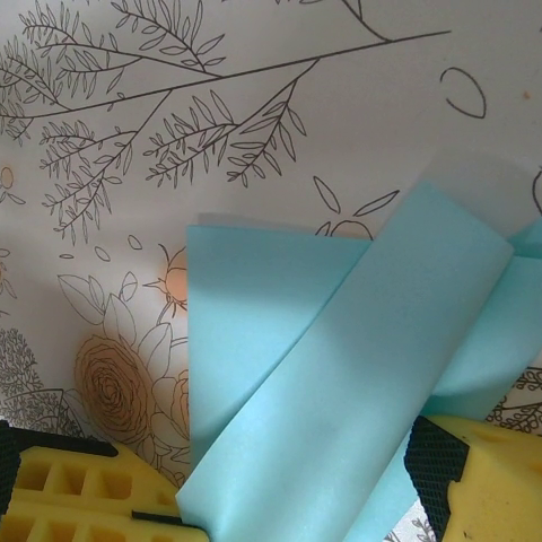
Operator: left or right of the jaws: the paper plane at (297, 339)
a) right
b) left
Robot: a
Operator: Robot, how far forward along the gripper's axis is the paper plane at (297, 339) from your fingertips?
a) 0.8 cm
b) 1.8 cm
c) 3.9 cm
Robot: b
